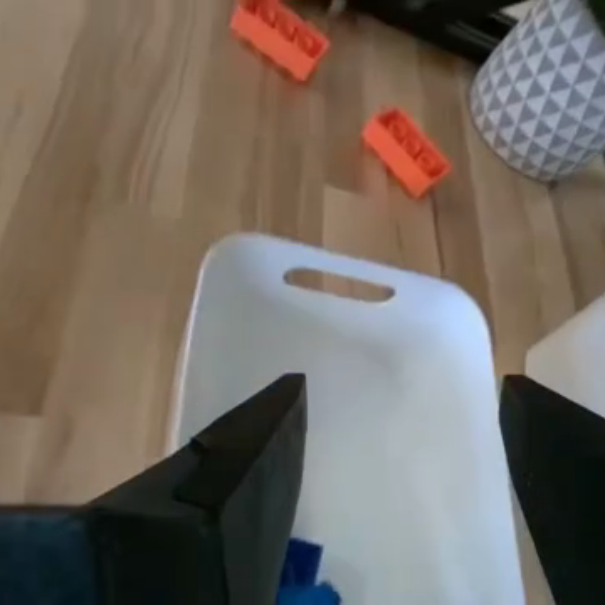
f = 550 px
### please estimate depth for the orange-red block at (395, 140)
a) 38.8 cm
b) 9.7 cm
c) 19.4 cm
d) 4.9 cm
a

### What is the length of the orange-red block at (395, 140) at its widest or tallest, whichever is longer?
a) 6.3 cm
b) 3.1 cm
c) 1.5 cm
a

